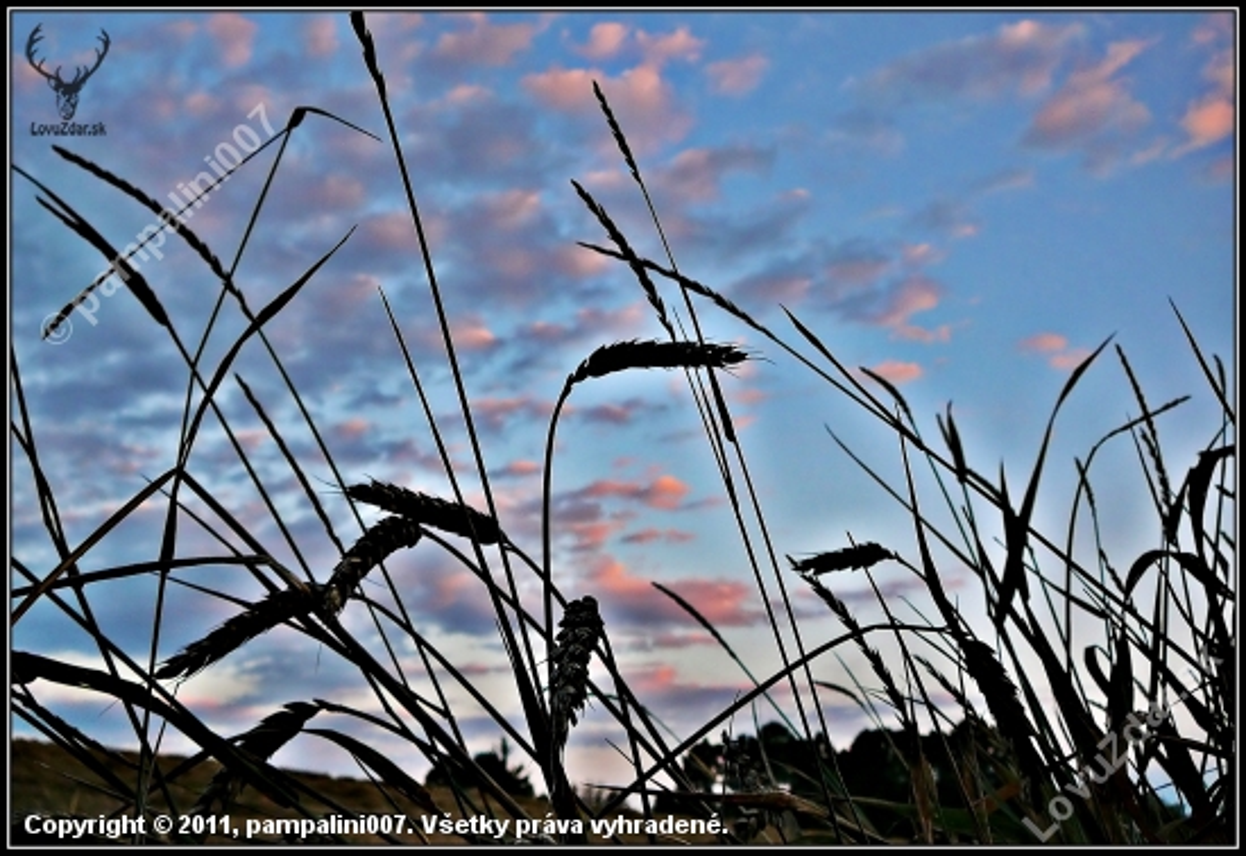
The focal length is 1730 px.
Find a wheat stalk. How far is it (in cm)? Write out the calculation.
Location: (572, 664)
Edges: (556, 750), (585, 596)
Size in pixels = sqrt((585 - 556)^2 + (750 - 596)^2) = 157 px
True size: about 8.0 cm
Distance = focal length * true size / size in pixels = 1730 * 8.0 / 157 = 88.2 cm
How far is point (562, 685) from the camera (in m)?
0.859
